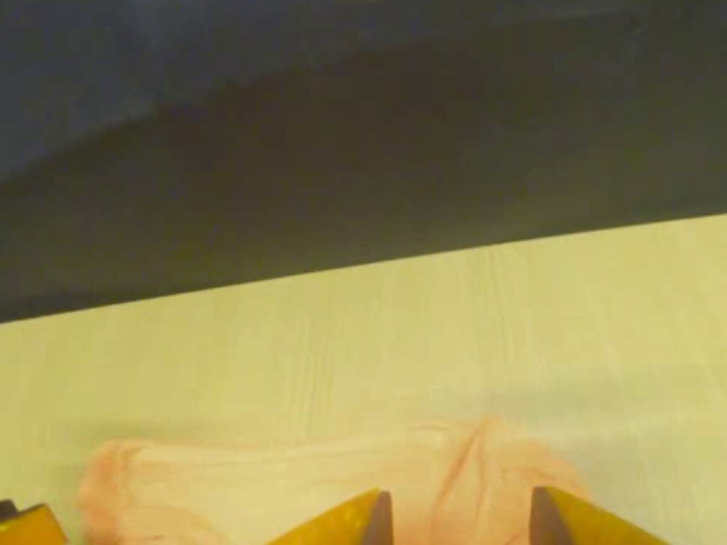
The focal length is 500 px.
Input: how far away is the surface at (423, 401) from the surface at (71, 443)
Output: about 30.6 cm
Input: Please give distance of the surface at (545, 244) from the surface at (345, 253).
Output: about 16.1 cm
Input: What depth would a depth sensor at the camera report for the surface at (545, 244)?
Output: about 36.1 cm
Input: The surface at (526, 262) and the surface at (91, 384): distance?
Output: about 39.8 cm
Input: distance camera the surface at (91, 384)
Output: about 38.2 cm
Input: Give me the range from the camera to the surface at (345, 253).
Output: about 39.2 cm
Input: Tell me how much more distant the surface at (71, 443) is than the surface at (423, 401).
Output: about 4.7 cm
